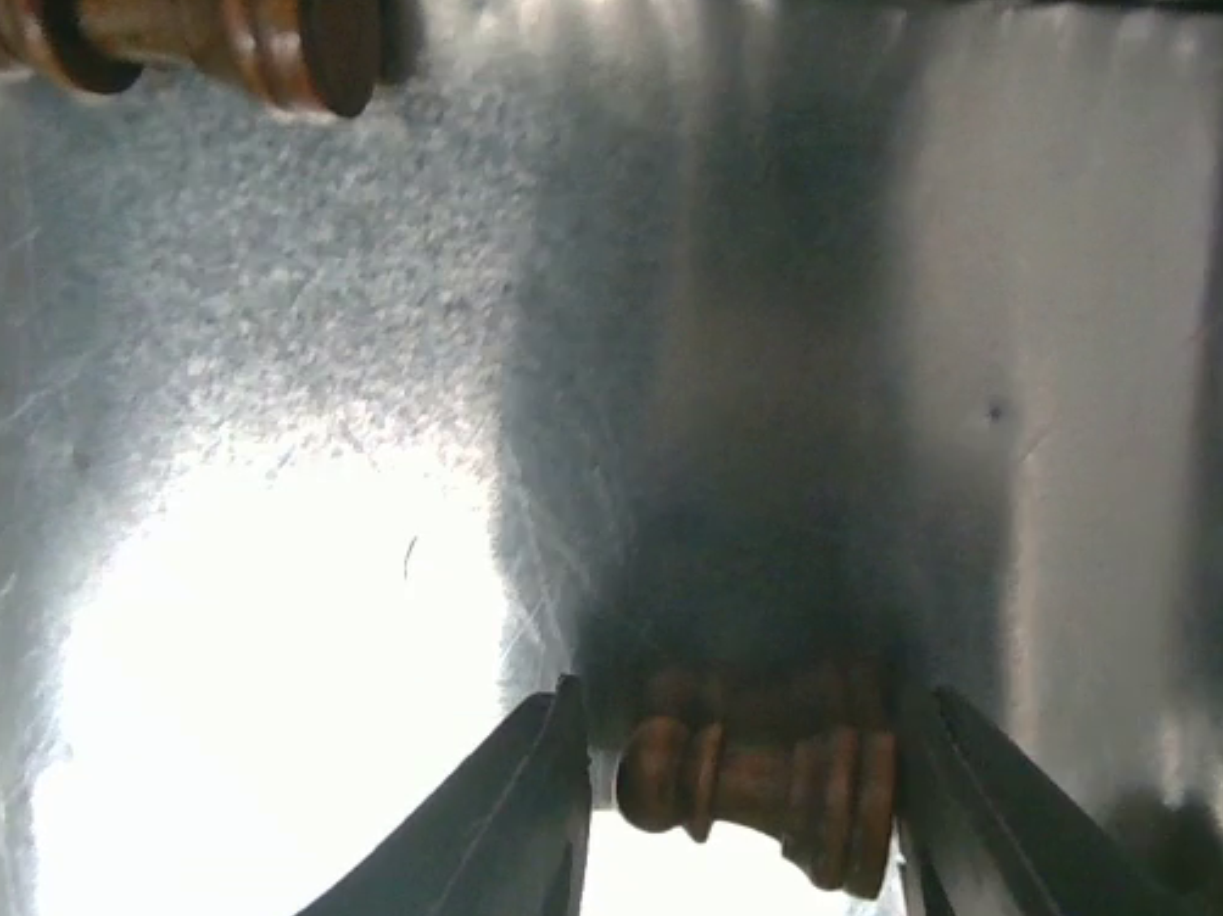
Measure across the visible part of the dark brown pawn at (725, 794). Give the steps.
True span: about 2.7 cm
Endpoints: (617, 780), (892, 817)
Apparent span = sqrt((892 - 617)^2 + (817 - 780)^2) = 277 px
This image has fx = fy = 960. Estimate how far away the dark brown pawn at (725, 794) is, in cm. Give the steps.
Distance from the camera = focal length * true span / apparent span = 960 * 2.7 / 277 = 9.4 cm
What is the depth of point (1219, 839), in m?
0.103
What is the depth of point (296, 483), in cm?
9.8
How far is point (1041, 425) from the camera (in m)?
0.097
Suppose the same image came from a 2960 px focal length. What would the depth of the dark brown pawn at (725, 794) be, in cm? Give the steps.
Distance from the camera = focal length * true span / apparent span = 2960 * 2.7 / 277 = 28.9 cm
